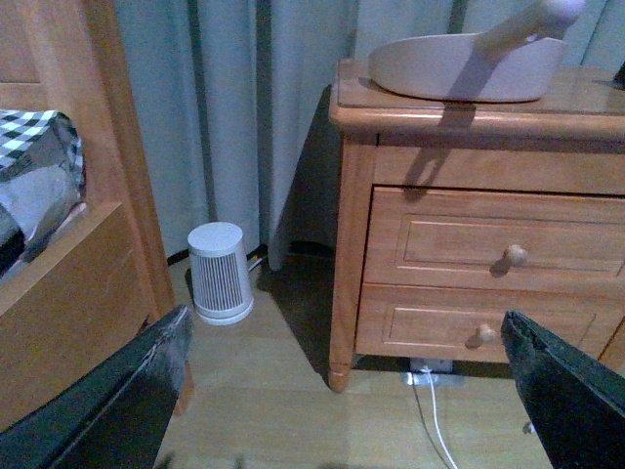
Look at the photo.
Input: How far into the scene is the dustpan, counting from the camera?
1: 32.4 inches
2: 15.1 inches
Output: 2: 15.1 inches
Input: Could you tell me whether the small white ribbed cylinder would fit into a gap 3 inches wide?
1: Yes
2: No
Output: 2: No
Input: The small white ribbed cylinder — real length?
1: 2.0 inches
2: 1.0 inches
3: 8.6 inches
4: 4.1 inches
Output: 3: 8.6 inches
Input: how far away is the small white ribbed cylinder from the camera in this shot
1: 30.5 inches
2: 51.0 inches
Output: 1: 30.5 inches
